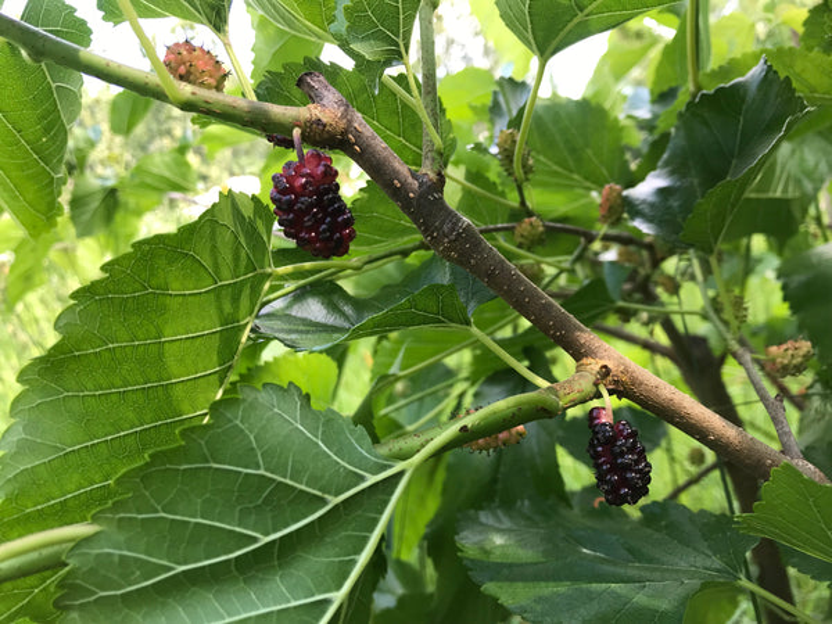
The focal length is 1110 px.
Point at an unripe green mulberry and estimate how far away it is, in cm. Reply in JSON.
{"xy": [509, 153], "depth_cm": 34.2}
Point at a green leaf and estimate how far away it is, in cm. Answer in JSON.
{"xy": [376, 312], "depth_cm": 29.4}
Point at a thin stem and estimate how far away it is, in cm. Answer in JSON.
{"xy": [492, 418], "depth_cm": 23.7}
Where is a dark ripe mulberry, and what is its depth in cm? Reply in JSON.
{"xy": [312, 205], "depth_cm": 25.3}
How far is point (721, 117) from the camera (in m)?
0.31
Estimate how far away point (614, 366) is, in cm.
25.6
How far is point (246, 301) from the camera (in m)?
0.27
